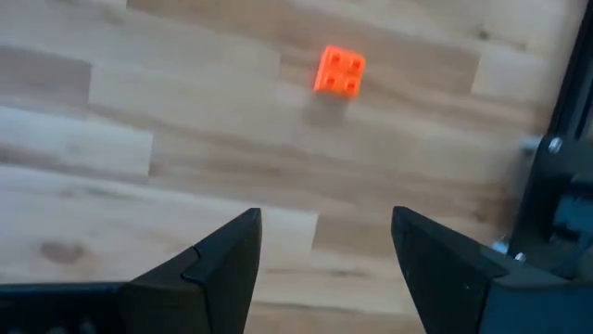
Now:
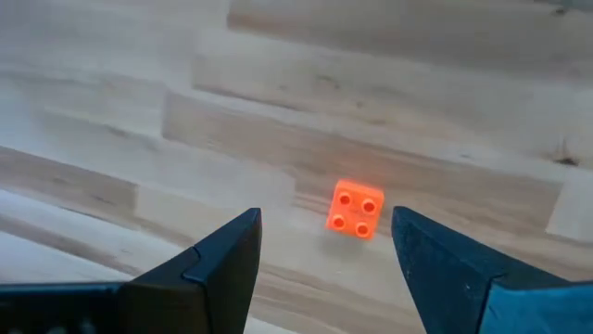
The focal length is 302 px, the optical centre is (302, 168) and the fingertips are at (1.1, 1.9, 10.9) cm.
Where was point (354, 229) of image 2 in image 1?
[344, 85]
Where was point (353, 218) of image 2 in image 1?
[343, 75]
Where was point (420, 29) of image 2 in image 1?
out of view
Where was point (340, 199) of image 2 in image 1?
[332, 56]
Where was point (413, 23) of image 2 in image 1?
out of view
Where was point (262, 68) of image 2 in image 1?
out of view
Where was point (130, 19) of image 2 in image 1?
out of view
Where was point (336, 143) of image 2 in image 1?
[318, 14]
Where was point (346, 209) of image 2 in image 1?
[336, 65]
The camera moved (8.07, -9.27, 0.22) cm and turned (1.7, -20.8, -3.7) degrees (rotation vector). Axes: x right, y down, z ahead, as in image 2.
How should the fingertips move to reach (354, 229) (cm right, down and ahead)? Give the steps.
Same point in image 1: (344, 85)
Lens distortion: small
Corrected for the turn = (344, 85) rotated by (-1.7, 20.8, 3.7) degrees = (473, 91)
Disparity in y = 91 - 229 = -138 px
Pixels from centre = 91 - 168 = -77 px
Depth = (focal length * move down - pixels from centre * move ahead) / disparity = (302 * (-9.27) - (-77) * 0.22) / (-138) = (-2799.54 - (-16.94)) / (-138) = -2782.6 / (-138) = 20.2 cm
Right of the camera = (x - centre x) * depth / focal length = (354 - 302) * 20.2 / 302 = 3.5 cm
Down from the camera = (y - centre y) * depth / focal length = (229 - 168) * 20.2 / 302 = 4.1 cm
Offset = (right, down, depth) - fingertips = (3.5, 4.1, 20.2) - (1.1, 1.9, 10.9) = (2.4, 2.2, 9.3) cm
Between the fingers? no
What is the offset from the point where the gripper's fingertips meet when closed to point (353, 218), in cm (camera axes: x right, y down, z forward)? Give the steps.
Same point in image 1: (343, 75)
Lens distortion: small
Corrected for the turn = (343, 75) rotated by (-1.7, 20.8, 3.7) degrees = (472, 80)
Disparity in y = 80 - 218 = -138 px
Pixels from centre = 80 - 168 = -88 px
Depth = (focal length * move down - pixels from centre * move ahead) / disparity = (302 * (-9.27) - (-88) * 0.22) / (-138) = (-2799.54 - (-19.36)) / (-138) = -2780.18 / (-138) = 20.1 cm
Right of the camera = (x - centre x) * depth / focal length = (353 - 302) * 20.1 / 302 = 3.4 cm
Down from the camera = (y - centre y) * depth / focal length = (218 - 168) * 20.1 / 302 = 3.3 cm
Offset = (right, down, depth) - fingertips = (3.4, 3.3, 20.1) - (1.1, 1.9, 10.9) = (2.3, 1.4, 9.2) cm
Between the fingers? no
